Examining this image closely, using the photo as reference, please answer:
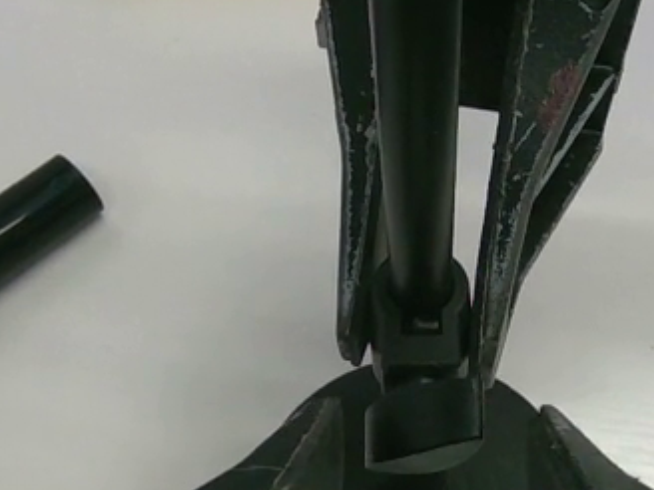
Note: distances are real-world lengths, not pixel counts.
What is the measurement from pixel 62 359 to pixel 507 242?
30.0cm

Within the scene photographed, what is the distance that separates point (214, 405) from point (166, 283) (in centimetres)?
7.5

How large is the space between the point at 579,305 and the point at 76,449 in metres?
0.25

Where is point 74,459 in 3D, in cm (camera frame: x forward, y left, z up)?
(36.3, 11.4, -9.8)

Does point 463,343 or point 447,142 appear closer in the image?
point 447,142

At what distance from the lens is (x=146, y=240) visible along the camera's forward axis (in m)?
0.43

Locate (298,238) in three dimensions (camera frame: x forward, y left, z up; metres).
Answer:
(0.418, 0.014, 0.003)

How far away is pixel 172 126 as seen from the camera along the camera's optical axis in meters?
0.47

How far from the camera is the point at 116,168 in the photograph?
0.46 metres

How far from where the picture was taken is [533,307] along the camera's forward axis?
379 millimetres

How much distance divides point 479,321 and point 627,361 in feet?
0.78

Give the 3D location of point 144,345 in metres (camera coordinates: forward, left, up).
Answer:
(0.392, 0.088, -0.050)

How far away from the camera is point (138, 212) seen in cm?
44.0

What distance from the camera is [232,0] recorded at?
52.9 cm

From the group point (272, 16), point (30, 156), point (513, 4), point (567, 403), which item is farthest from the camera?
point (272, 16)

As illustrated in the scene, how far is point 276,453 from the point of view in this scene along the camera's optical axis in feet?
0.38

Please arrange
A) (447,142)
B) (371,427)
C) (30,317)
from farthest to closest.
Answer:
(30,317), (371,427), (447,142)

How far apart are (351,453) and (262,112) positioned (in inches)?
10.03

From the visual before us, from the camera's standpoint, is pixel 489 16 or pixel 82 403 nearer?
pixel 489 16

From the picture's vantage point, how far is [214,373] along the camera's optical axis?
379 mm

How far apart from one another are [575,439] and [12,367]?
1.109ft

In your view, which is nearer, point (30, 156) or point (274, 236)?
point (274, 236)

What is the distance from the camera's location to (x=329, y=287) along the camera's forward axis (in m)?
0.40
